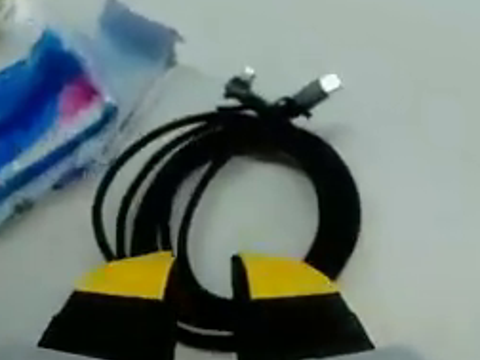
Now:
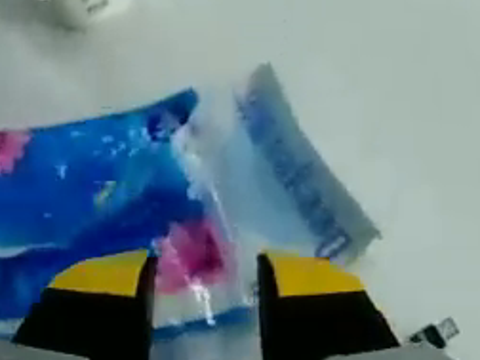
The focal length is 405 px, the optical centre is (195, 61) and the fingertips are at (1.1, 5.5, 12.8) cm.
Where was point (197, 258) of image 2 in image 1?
[81, 96]
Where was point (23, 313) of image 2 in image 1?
out of view
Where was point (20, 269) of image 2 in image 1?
out of view
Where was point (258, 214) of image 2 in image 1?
[116, 63]
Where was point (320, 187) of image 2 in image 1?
[149, 35]
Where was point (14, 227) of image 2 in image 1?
out of view
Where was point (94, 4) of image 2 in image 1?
[7, 12]
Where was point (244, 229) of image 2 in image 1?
[109, 74]
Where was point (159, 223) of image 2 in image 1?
[57, 87]
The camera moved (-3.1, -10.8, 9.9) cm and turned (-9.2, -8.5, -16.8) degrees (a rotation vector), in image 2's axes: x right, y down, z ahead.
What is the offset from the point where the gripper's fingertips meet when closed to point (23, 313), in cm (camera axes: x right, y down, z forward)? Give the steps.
Same point in image 1: out of view, so can't triangulate
Depth ≈ 13.8 cm
Right of the camera ≈ -7.4 cm
Down from the camera ≈ 10.9 cm
From the fingertips = (right, down, depth) - fingertips = (-7.4, 10.9, 13.8) - (1.1, 5.5, 12.8) = (-8.5, 5.4, 1.0) cm
If I closed now, would that point be between the fingertips? no
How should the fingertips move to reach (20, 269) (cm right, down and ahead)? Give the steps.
Same point in image 1: out of view, so can't triangulate
Depth ≈ 14.4 cm
Right of the camera ≈ -7.5 cm
Down from the camera ≈ 8.9 cm
From the fingertips = (right, down, depth) - fingertips = (-7.5, 8.9, 14.4) - (1.1, 5.5, 12.8) = (-8.6, 3.4, 1.6) cm
If I closed now, would that point be between the fingertips? no
